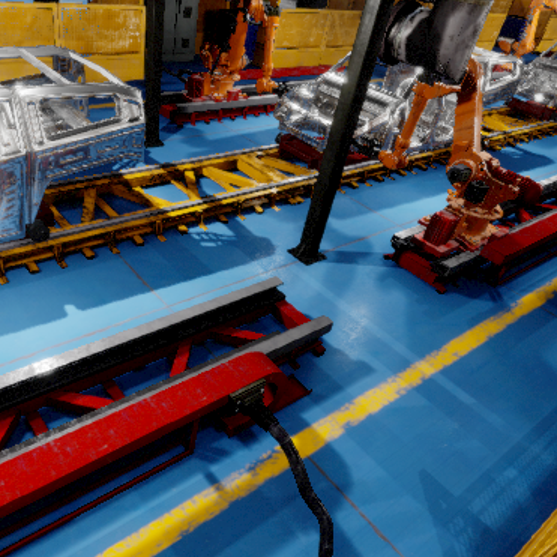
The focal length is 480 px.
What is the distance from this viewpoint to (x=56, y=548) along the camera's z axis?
2.77 m

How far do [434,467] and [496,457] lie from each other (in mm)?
604

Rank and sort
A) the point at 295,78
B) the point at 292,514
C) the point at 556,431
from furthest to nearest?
the point at 295,78
the point at 556,431
the point at 292,514

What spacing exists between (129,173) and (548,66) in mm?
11806

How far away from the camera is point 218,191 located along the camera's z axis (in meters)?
7.31

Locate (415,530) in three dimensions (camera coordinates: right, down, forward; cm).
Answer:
(95, 181, 350)

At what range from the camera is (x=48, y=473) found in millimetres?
2548

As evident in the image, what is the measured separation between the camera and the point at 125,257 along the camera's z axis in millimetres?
5460

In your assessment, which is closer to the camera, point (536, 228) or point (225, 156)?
point (536, 228)

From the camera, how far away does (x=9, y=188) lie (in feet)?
13.7

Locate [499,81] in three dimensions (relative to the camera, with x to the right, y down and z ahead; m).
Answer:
(3.83, -3.47, 9.55)

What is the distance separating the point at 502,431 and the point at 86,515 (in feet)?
11.7

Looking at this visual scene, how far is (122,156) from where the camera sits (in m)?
4.85

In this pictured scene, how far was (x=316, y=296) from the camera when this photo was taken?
559 centimetres

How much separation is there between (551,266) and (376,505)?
5.11 m

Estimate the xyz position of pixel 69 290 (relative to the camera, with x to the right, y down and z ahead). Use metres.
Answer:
(-2.21, 0.13, 4.78)

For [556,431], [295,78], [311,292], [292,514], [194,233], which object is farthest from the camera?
[295,78]

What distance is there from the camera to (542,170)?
10.7 metres

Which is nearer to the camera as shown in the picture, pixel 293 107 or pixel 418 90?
pixel 418 90

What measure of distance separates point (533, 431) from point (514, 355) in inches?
41.4

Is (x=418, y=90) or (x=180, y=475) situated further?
(x=418, y=90)

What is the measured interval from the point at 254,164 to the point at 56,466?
604 centimetres

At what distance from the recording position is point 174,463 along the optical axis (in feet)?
11.3
